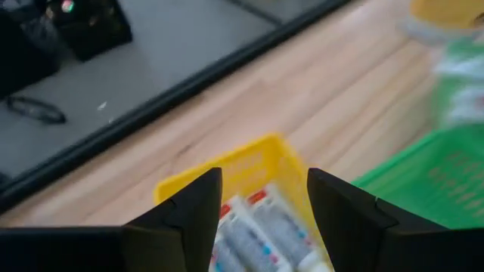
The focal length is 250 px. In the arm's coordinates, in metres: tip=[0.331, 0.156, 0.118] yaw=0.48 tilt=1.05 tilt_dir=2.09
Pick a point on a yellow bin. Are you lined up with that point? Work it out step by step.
Yellow bin: pixel (249, 163)
Going straight down, the gripper lands at: (267, 249)
Error right in the image: about -0.011 m
Error up in the image: about 0.069 m
Image right, in the arm's axes = (cos(yaw), sin(yaw)) = (cos(0.48), sin(0.48)) = (0.887, 0.462)
Image up, in the arm's axes = (-sin(yaw), cos(yaw)) = (-0.462, 0.887)
Move = error right * image right + error up * image up = -0.011 * (0.887, 0.462) + 0.069 * (-0.462, 0.887) = (-0.042, 0.056) m
New position = tip + move = (0.331, 0.156) + (-0.042, 0.056) = (0.289, 0.212) m
Length of the move = sqrt((-0.042)^2 + 0.056^2) = 0.070 m
Lined up (within 0.02 m)? 0.070 >= 0.02, so no
